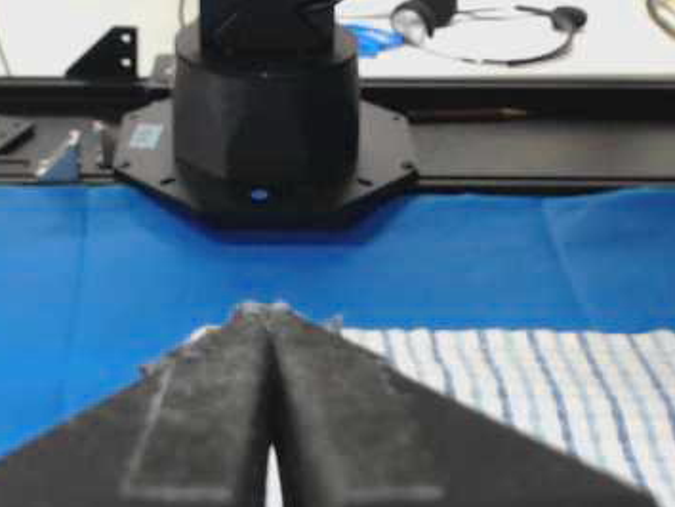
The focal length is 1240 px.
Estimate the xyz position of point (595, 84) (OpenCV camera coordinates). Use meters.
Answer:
(0.188, -0.123, 0.925)

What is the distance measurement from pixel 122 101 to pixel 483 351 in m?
0.39

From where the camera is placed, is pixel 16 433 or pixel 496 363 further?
pixel 496 363

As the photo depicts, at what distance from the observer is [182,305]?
2.235 ft

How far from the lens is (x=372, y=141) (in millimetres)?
834

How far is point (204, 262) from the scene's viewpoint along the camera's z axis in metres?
0.72

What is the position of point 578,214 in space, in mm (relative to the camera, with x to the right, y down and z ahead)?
(150, -24, 789)

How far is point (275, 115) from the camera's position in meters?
0.75

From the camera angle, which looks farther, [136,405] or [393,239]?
[393,239]

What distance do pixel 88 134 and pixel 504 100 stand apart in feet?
0.99

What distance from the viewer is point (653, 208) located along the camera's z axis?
800mm

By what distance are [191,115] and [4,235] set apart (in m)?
0.14

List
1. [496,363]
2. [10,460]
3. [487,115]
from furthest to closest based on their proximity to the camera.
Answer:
1. [487,115]
2. [496,363]
3. [10,460]

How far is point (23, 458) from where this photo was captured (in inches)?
3.78

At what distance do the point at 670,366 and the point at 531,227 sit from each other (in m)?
0.16

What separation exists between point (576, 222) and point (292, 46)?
206 mm

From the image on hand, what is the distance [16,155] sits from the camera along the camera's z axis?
84.6 centimetres

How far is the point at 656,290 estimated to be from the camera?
2.343ft

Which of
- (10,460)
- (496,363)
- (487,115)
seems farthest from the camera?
(487,115)

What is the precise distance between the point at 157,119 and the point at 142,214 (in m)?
0.11

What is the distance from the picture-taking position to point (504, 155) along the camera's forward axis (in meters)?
0.86

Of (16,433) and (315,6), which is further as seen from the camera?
(315,6)

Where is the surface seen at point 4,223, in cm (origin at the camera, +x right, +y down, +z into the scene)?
(-20.5, -1.8, 75.4)
